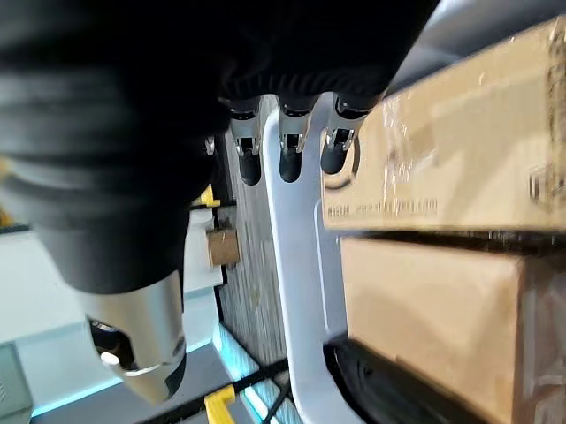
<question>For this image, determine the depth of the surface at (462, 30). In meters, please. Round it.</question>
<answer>0.21 m</answer>
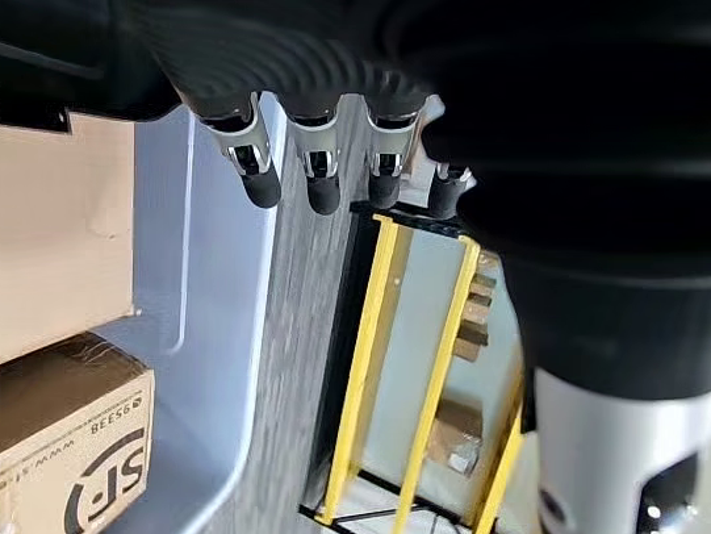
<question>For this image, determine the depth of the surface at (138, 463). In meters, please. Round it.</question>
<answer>0.32 m</answer>
